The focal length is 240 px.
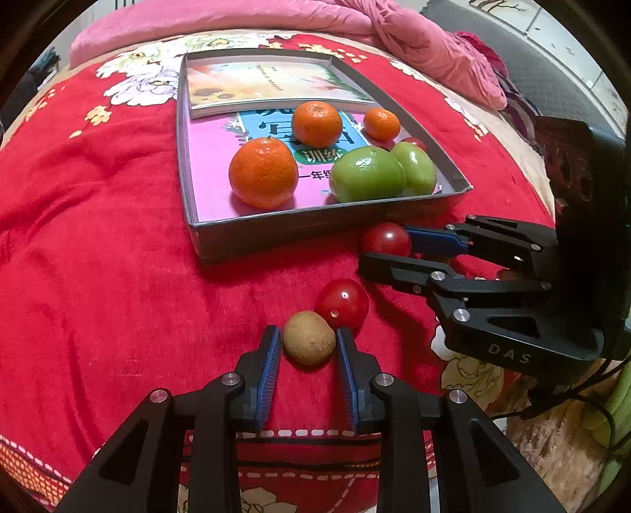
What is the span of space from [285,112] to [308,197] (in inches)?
4.44

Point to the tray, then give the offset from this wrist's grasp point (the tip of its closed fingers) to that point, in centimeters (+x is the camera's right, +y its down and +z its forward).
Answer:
[315,220], offset (0.3, -6.1, -0.3)

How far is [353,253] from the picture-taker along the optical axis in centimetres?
15.4

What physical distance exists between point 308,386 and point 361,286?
61 millimetres

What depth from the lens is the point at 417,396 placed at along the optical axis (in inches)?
2.80

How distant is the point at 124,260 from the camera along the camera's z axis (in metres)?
0.110

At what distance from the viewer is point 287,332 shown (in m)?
0.116

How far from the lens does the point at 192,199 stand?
0.424ft

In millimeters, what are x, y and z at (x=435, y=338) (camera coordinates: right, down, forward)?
(85, 47, 146)

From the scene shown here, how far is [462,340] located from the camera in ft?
0.267

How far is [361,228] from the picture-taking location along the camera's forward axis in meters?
0.160

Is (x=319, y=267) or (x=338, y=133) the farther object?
(x=338, y=133)

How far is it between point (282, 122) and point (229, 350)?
0.628ft

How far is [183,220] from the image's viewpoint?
5.16 inches

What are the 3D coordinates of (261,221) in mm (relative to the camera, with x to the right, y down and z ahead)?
(-23, -23, 111)

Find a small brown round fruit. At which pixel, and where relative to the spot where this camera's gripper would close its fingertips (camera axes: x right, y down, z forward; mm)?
[310,342], offset (0, -1, -20)

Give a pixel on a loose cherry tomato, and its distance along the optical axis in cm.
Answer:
(342, 304), 12.3 cm

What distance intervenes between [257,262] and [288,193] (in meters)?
0.043

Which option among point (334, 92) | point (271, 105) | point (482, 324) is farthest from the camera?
point (334, 92)

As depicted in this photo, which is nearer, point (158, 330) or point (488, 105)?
point (158, 330)
